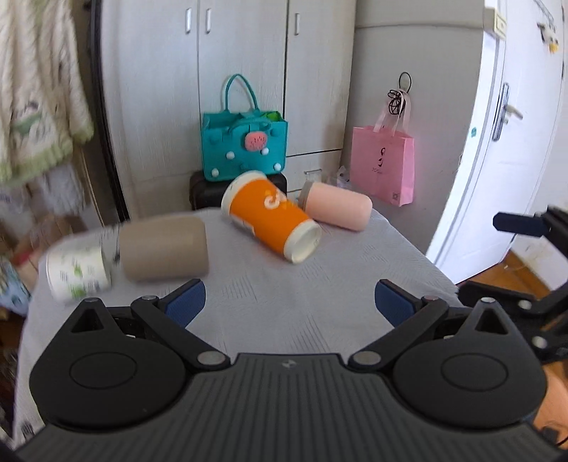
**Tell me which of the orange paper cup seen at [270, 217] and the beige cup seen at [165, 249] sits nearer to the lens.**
Checking the orange paper cup seen at [270, 217] against the beige cup seen at [165, 249], the one with less depth is the beige cup.

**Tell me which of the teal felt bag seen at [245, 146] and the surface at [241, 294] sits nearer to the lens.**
Checking the teal felt bag seen at [245, 146] against the surface at [241, 294], the one with less depth is the surface at [241, 294].

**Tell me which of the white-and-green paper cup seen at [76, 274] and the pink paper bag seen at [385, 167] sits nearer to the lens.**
Checking the white-and-green paper cup seen at [76, 274] against the pink paper bag seen at [385, 167], the one with less depth is the white-and-green paper cup.

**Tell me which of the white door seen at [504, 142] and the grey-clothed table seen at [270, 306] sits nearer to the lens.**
Checking the white door seen at [504, 142] against the grey-clothed table seen at [270, 306], the one with less depth is the grey-clothed table.

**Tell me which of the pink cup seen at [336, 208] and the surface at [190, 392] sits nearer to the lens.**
Checking the pink cup seen at [336, 208] against the surface at [190, 392], the one with less depth is the surface at [190, 392].

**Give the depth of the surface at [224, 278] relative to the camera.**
In camera coordinates, the surface at [224, 278] has a depth of 320 millimeters.

